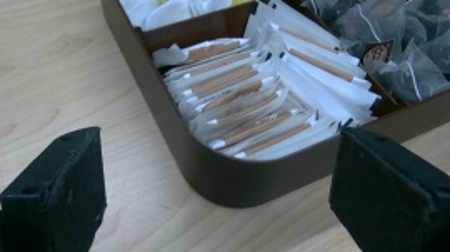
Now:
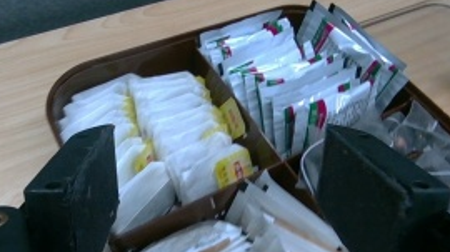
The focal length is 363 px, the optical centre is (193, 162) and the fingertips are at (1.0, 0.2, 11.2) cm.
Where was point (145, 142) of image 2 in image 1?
out of view
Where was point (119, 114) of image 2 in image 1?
out of view
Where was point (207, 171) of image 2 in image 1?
[224, 3]
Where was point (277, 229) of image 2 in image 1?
[281, 33]
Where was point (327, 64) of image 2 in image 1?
out of view
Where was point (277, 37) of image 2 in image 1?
out of view
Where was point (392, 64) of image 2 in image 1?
out of view
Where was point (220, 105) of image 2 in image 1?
out of view
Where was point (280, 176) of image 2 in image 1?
out of view
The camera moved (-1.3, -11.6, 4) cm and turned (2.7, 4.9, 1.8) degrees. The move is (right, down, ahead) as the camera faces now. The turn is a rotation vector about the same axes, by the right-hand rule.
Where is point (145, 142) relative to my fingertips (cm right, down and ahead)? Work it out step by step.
In image 1: out of view, so can't triangulate
Depth by eye ≈ 26.4 cm
Right of the camera = (x - centre x) · depth / focal length = (145 - 193) · 26.4 / 363 = -3.5 cm
Down from the camera = (y - centre y) · depth / focal length = (142 - 162) · 26.4 / 363 = -1.5 cm
Offset = (right, down, depth) - fingertips = (-3.5, -1.5, 26.4) - (1.0, 0.2, 11.2) = (-4.5, -1.7, 15.2) cm
Between the fingers? no
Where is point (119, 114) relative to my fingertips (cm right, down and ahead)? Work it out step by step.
In image 1: out of view, so can't triangulate
Depth by eye ≈ 26.6 cm
Right of the camera = (x - centre x) · depth / focal length = (119 - 193) · 26.6 / 363 = -5.4 cm
Down from the camera = (y - centre y) · depth / focal length = (114 - 162) · 26.6 / 363 = -3.5 cm
Offset = (right, down, depth) - fingertips = (-5.4, -3.5, 26.6) - (1.0, 0.2, 11.2) = (-6.4, -3.7, 15.4) cm
Between the fingers? no
